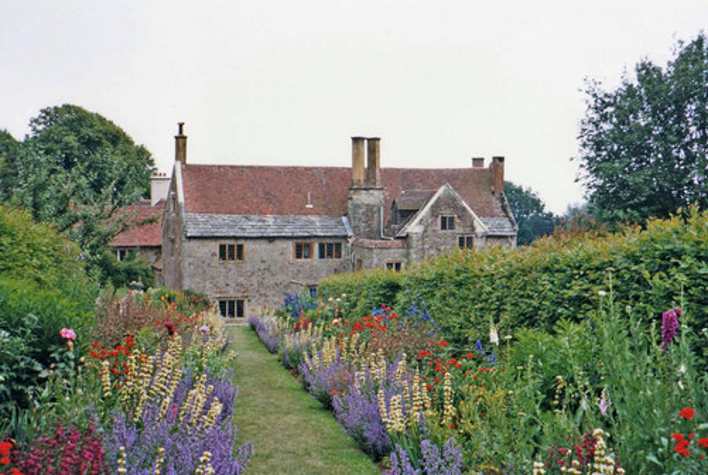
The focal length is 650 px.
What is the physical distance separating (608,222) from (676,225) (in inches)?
824

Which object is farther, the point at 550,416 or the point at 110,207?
the point at 110,207

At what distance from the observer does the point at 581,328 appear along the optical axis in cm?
692

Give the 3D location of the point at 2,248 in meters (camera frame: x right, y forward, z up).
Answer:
(-4.06, 7.47, -0.12)

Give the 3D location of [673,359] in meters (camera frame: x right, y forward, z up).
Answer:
(2.13, 4.29, -0.82)

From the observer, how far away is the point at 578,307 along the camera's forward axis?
25.8ft

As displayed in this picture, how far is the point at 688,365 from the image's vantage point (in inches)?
187

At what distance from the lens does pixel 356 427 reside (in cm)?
767

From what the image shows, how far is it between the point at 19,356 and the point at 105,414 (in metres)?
0.93

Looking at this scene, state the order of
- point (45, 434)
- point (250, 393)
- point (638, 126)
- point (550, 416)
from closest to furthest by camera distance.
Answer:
1. point (45, 434)
2. point (550, 416)
3. point (250, 393)
4. point (638, 126)

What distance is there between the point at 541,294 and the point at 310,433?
354cm

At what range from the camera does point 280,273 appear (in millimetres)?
34770

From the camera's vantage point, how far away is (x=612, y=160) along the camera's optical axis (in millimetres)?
27843

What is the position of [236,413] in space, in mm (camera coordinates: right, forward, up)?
(-1721, 9434, -2584)

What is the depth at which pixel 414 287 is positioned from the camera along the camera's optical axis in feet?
44.9

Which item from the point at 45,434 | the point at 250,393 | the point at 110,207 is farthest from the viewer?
the point at 110,207

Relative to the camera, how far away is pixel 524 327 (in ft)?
28.5

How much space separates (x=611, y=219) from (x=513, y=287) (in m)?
19.2

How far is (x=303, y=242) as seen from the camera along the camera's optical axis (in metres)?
35.4

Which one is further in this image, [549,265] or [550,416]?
[549,265]

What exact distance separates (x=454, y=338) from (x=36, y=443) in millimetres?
7802

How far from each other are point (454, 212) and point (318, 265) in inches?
311

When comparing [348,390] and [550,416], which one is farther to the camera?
[348,390]
